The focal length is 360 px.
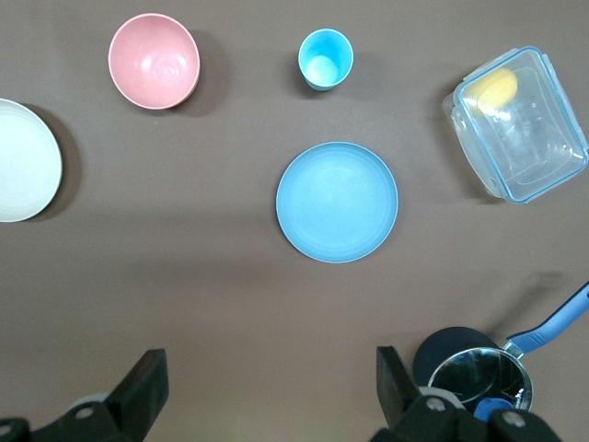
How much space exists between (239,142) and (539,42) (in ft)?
1.658

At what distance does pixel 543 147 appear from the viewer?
53.5cm

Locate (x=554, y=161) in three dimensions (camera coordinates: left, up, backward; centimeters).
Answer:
(-39.0, 9.2, -53.3)

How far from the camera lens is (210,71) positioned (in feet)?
1.874

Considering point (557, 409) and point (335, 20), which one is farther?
point (557, 409)

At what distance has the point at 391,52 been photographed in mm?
567

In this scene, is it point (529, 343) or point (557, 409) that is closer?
point (529, 343)

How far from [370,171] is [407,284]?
0.209 m

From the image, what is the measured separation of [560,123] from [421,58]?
0.229 meters

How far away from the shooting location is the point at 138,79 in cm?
54.8

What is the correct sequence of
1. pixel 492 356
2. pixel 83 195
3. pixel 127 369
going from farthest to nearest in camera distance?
pixel 127 369
pixel 83 195
pixel 492 356

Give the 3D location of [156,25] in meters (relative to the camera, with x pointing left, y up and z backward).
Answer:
(0.209, 0.294, -0.527)

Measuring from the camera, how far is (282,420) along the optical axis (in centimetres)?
66.4

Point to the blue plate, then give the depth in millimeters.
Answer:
(337, 202), 602 millimeters

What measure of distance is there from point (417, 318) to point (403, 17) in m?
0.501

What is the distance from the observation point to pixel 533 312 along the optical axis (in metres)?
0.629

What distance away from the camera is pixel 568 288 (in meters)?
0.621

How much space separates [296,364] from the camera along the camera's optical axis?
0.647 m
